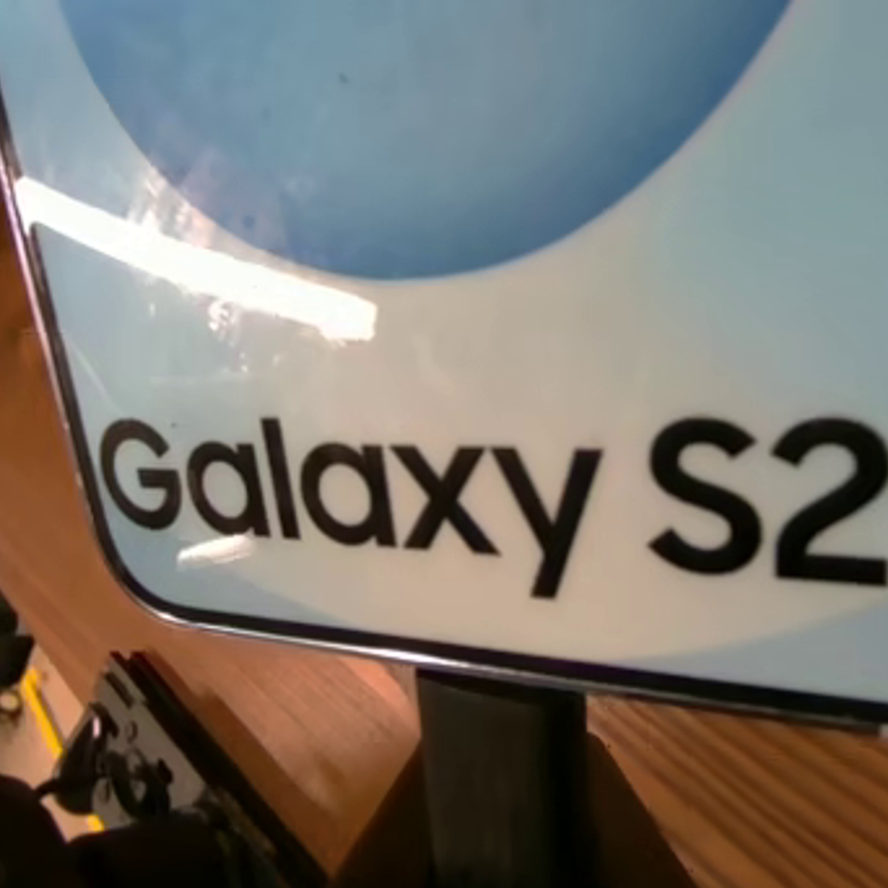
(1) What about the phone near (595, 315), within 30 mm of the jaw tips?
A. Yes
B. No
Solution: B
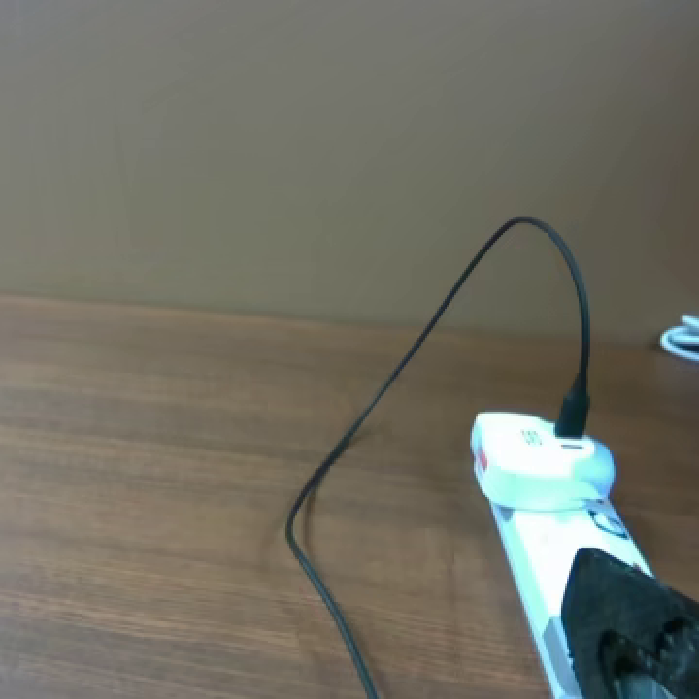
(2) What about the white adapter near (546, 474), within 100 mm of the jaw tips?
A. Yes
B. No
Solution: B
